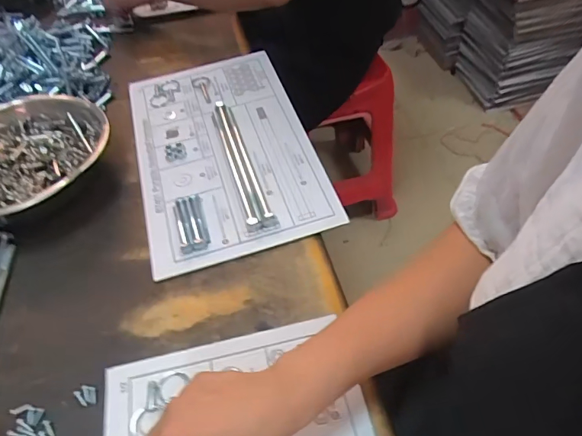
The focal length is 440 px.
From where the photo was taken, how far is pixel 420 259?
0.38 metres

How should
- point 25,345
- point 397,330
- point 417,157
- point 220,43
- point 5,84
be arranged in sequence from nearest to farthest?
point 397,330 < point 25,345 < point 5,84 < point 220,43 < point 417,157

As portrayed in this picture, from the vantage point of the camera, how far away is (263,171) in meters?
0.57

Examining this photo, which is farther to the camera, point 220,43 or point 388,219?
point 388,219

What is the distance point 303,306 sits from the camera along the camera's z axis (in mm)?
449

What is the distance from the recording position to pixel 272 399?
31.3 centimetres

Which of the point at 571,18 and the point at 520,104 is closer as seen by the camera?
the point at 571,18

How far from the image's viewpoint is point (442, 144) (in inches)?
67.14

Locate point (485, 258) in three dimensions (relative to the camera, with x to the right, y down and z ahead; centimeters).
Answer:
(15.2, 3.2, 34.8)

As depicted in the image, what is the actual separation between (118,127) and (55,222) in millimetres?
177

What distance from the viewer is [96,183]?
561 millimetres

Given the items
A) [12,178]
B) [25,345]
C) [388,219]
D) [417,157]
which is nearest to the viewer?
[25,345]

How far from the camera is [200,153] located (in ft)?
1.96

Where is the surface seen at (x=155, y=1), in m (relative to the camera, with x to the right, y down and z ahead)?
(-0.244, -0.389, 0.815)

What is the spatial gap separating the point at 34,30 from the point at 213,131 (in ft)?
1.12

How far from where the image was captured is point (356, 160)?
1699 millimetres

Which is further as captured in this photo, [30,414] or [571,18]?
[571,18]

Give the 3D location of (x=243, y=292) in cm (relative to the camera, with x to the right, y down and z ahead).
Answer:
(-5.0, 7.9, 46.5)

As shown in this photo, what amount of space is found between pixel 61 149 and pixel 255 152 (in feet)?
0.80

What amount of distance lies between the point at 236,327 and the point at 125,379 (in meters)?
0.11

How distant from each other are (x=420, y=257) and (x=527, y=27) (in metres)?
1.52

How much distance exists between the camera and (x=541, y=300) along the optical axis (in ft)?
0.77

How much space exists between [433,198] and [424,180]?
84 millimetres
